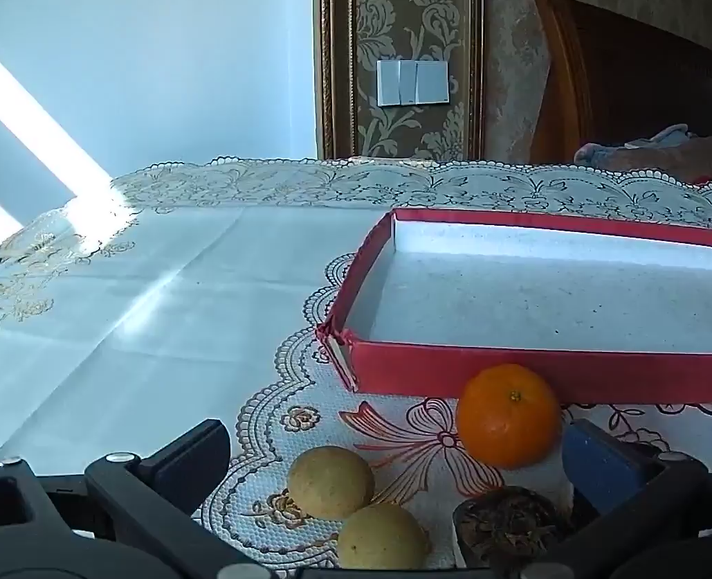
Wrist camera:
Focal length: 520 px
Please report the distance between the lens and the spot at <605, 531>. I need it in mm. It's 67 millimetres away.
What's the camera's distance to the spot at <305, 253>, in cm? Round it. Approximately 41 centimetres.
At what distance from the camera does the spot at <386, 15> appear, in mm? 887 millimetres or so.
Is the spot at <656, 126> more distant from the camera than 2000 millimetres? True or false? False
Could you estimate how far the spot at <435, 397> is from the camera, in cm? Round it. Approximately 24 centimetres.
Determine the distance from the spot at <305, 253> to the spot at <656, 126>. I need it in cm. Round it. Looks like 149 centimetres.
